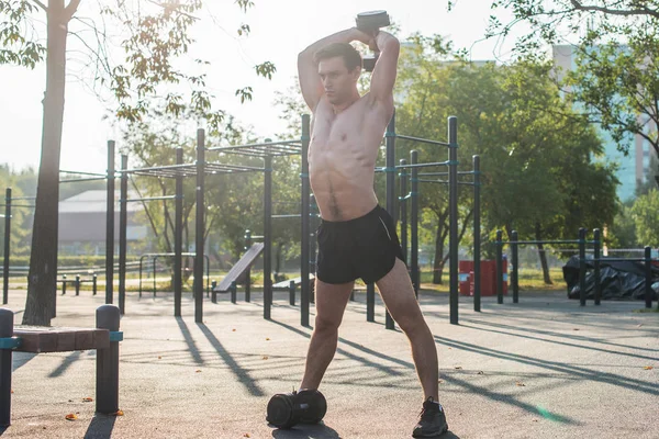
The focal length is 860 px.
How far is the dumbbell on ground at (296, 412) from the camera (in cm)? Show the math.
Edge pixels: (266, 414), (327, 405)
Physical size ≈ 32.1 cm
Apparent size = sqrt((327 - 266)^2 + (414 - 405)^2) = 62 px
Distance = focal length * physical size / apparent size = 860 * 32.1 / 62 = 445.3 cm
